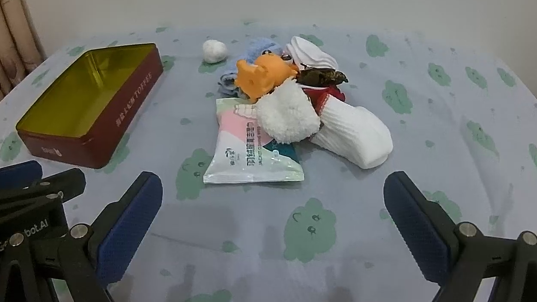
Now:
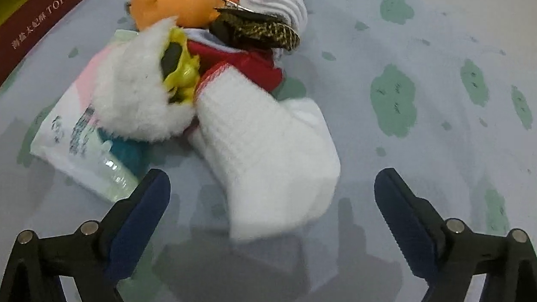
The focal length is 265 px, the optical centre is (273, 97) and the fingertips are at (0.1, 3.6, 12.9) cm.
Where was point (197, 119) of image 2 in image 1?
[322, 123]
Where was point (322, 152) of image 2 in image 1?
[381, 125]
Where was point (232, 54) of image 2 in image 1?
[324, 89]
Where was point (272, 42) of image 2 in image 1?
[339, 80]
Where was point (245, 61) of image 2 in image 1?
[331, 91]
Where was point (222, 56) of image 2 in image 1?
[320, 91]
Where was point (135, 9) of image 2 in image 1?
[244, 80]
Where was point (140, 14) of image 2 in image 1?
[254, 83]
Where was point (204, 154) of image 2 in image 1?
[324, 144]
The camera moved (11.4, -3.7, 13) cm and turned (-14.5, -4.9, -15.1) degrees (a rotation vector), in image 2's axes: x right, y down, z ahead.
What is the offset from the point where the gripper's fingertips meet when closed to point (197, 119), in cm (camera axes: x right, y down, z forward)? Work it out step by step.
In image 1: (322, 123)
Lens distortion: small
Corrected for the turn = (322, 123) rotated by (14.5, 4.9, 15.1) degrees = (346, 71)
Disparity in x = 346 − 197 = 149 px
Pixels from centre = 346 − 273 = 73 px
Depth = (focal length × move right − pixels from centre × move ahead) / disparity = (265 × 11.4 − 73 × 13) / 149 = (3021 − 949) / 149 = 2072 / 149 = 13.9 cm
Right of the camera = (x − centre x) × depth / focal length = (197 − 273) × 13.9 / 265 = -4.0 cm
Down from the camera = (y − centre y) × depth / focal length = (119 − 97) × 13.9 / 265 = 1.2 cm
Offset = (right, down, depth) − fingertips = (-4.0, 1.2, 13.9) − (0.1, 3.6, 12.9) = (-4.1, -2.4, 1.0) cm
If I closed now, would that point be between the fingertips? no
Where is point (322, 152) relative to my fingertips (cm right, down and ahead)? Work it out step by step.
In image 1: (381, 125)
Lens distortion: too large to triangulate
Depth ≈ 13.7 cm
Right of the camera = (x − centre x) × depth / focal length = (322 − 273) × 13.7 / 265 = 2.5 cm
Down from the camera = (y − centre y) × depth / focal length = (152 − 97) × 13.7 / 265 = 2.8 cm
Offset = (right, down, depth) − fingertips = (2.5, 2.8, 13.7) − (0.1, 3.6, 12.9) = (2.4, -0.8, 0.8) cm
If I closed now, would that point be between the fingertips? maybe
